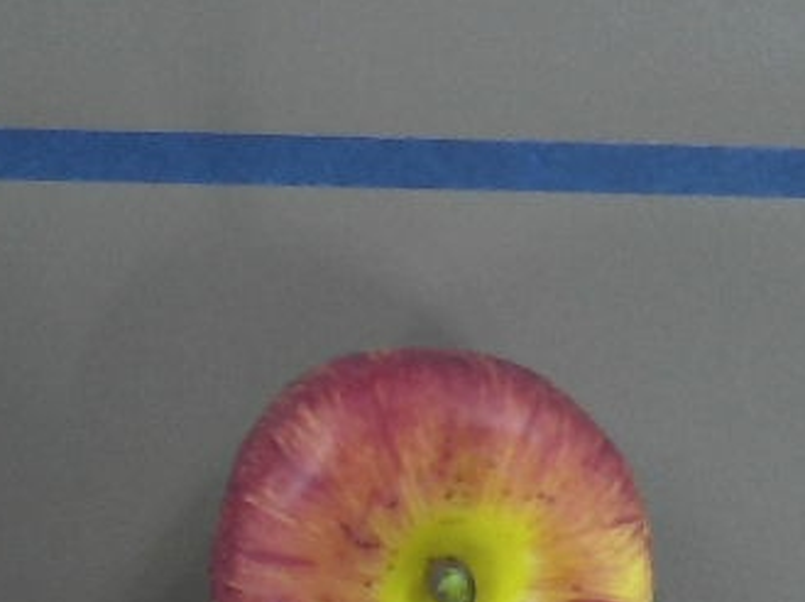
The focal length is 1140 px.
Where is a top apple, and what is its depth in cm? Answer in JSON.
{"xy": [434, 571], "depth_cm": 15.8}
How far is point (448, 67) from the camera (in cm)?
21.2
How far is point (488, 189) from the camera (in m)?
0.212
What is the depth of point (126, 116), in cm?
20.9
